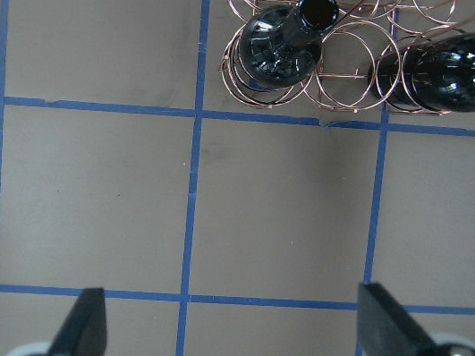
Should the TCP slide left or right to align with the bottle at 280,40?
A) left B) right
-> B) right
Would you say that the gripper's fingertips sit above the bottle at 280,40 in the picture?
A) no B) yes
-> A) no
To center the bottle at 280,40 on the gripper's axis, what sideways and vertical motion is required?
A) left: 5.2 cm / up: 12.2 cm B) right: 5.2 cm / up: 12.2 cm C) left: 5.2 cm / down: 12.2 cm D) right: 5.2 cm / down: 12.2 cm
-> B) right: 5.2 cm / up: 12.2 cm
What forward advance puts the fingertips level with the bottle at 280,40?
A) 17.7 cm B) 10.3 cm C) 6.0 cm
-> A) 17.7 cm
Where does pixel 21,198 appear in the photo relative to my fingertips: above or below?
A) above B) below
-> A) above
